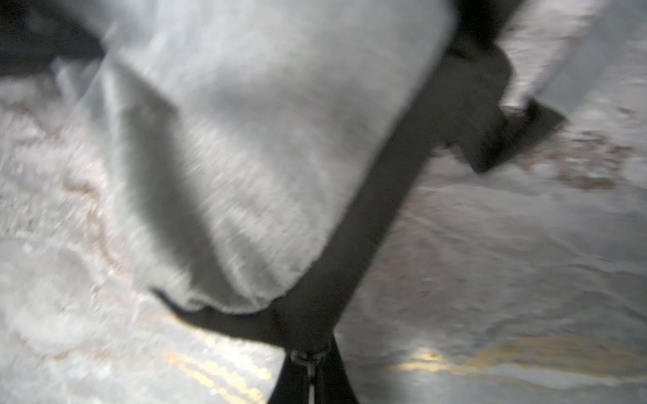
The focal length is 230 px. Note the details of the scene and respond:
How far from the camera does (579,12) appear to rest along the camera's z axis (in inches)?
3.87

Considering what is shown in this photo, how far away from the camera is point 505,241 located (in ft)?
0.345

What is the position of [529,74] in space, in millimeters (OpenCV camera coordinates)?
(86, -47, 91)

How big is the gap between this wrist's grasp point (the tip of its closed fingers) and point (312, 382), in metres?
0.031

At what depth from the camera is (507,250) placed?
4.12 inches

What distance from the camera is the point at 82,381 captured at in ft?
0.429

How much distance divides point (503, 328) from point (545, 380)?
0.94 inches

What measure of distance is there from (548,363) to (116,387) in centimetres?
21.8

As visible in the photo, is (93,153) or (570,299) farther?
(93,153)

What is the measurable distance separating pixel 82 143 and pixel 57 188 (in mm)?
33

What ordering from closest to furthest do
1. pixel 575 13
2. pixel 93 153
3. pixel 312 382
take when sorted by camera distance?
1. pixel 312 382
2. pixel 575 13
3. pixel 93 153

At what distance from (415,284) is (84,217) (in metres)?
0.203

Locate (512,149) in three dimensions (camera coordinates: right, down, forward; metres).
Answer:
(0.086, -0.021, 0.099)

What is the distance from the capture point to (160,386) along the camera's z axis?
12.3 centimetres

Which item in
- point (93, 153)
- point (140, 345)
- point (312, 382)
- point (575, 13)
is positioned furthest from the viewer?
point (93, 153)

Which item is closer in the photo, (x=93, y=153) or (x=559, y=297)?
(x=559, y=297)

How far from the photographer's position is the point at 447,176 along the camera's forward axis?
0.106 metres

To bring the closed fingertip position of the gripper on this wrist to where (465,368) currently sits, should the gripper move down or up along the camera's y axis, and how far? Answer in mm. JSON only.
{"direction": "down", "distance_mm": 20}

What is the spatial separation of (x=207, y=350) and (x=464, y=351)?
12.8 centimetres

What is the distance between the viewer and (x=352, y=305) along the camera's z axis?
114mm

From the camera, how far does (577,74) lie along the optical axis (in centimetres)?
9.0

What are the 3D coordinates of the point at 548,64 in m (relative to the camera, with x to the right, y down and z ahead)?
(0.093, -0.051, 0.091)

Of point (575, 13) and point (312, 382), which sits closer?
point (312, 382)

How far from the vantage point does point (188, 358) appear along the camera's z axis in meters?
0.123

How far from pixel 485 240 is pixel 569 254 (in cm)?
3.5

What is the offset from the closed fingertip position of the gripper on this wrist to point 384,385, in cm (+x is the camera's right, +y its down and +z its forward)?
(3.1, 3.1, 1.2)

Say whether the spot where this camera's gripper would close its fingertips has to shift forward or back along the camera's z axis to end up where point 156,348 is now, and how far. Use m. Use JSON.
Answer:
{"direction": "forward", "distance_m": 0.031}
